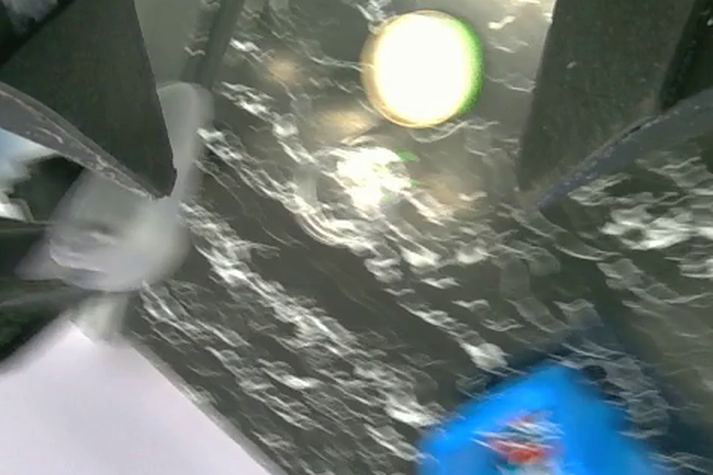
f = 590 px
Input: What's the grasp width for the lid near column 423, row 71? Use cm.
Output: roughly 10.2 cm
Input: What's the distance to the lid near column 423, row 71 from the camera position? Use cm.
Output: Around 46.6 cm.
